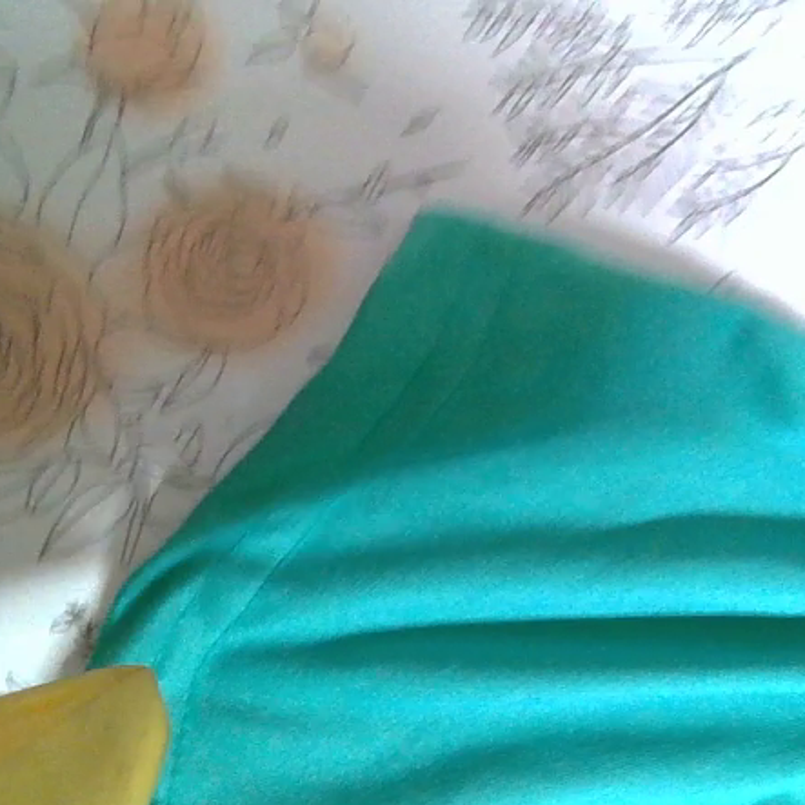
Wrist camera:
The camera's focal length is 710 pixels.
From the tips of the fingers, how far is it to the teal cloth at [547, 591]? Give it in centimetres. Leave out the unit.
3.7
